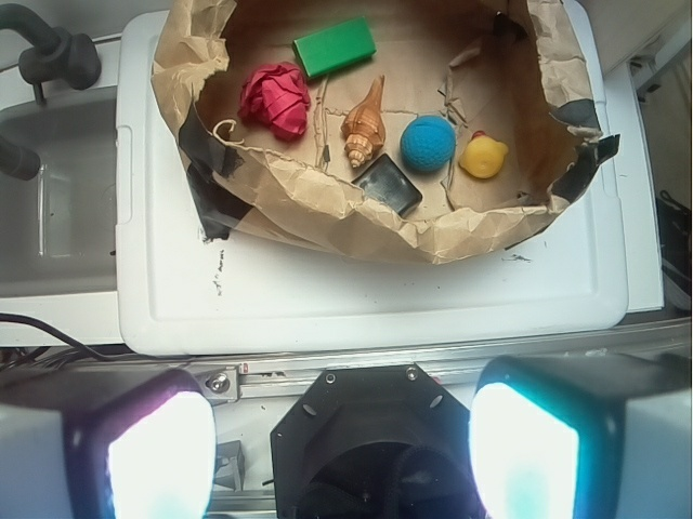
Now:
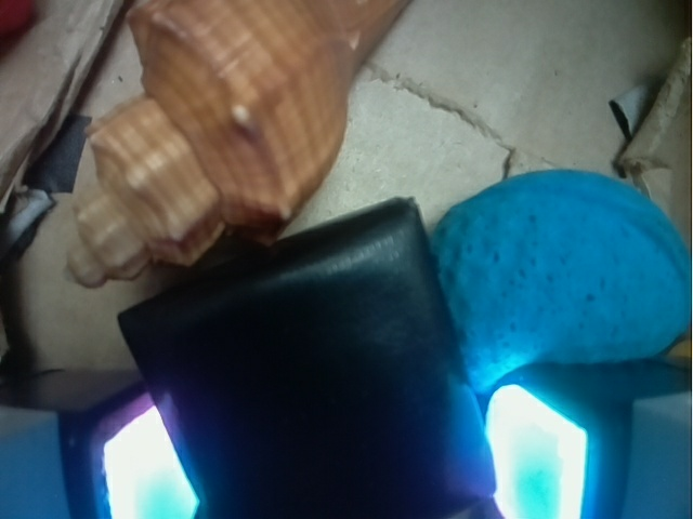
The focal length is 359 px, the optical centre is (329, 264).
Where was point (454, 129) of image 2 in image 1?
[401, 115]
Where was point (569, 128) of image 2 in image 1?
[428, 102]
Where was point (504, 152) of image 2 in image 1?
[415, 115]
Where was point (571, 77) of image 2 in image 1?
[425, 90]
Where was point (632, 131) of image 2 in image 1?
[446, 94]
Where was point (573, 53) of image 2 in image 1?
[423, 83]
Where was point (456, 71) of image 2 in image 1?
[397, 103]
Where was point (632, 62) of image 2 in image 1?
[441, 75]
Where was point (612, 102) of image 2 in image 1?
[438, 90]
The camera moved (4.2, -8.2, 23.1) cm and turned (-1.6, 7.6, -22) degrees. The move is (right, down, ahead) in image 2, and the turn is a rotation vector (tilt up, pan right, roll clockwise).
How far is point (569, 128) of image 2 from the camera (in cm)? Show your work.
Match in image 1: (428, 102)
Lens distortion: too large to triangulate
Estimated depth ≈ 7.0 cm
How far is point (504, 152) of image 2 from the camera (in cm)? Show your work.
Match in image 1: (415, 115)
Lens distortion: small
Without the rotation = (415, 115) rotated by (1.6, -7.6, 22) degrees = (418, 142)
Shift in x = 418 − 504 = -86 px
Pixels from centre = 418 − 329 = 89 px
Depth = (focal length × move right − pixels from centre × move ahead) / shift = (359 × 4.2 − 89 × 23.1) / (-86) = (1507.8 − 2055.9) / (-86) = -548.1 / (-86) = 6.4 cm
